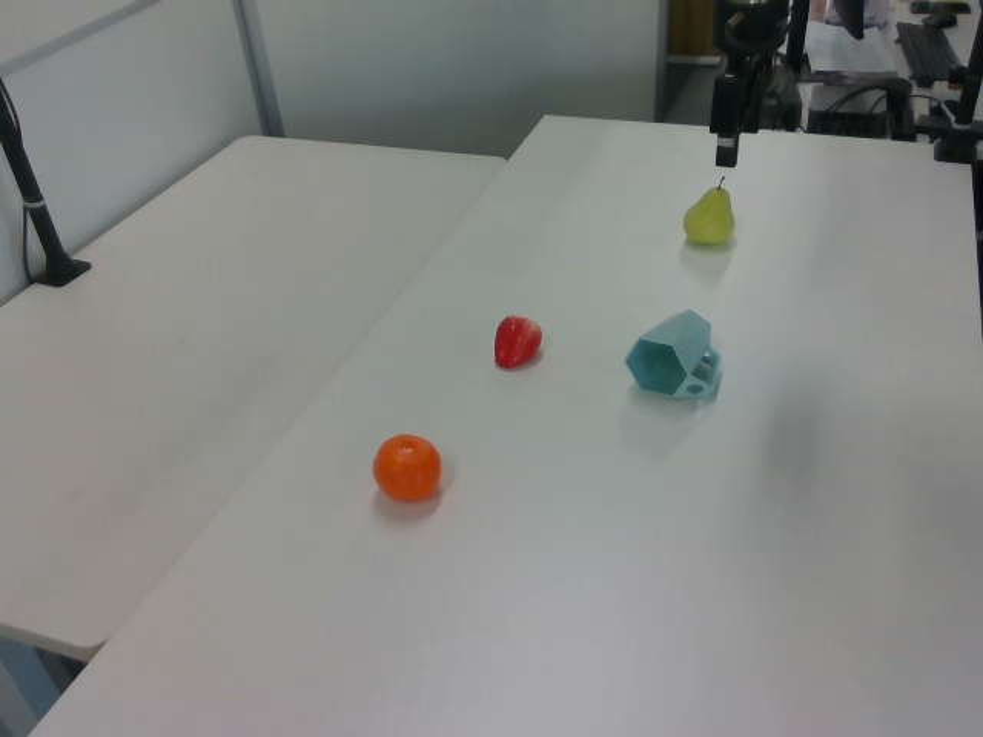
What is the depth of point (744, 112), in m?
0.958
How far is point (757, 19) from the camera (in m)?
0.908
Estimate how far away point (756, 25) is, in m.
0.911
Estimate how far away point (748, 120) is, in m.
1.049
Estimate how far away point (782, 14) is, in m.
0.913
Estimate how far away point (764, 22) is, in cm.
91.0
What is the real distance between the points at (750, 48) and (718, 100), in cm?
5.8
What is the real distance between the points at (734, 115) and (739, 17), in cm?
9.3
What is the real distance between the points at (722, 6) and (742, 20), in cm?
2.5
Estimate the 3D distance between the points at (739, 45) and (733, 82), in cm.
4.0
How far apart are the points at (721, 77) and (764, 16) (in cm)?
6.8
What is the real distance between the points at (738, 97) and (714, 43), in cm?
6.8
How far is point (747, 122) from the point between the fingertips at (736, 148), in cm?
4.6
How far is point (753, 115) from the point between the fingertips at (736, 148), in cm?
4.9
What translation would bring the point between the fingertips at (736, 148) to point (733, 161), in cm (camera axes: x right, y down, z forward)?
-1.4, 2.4, -4.2
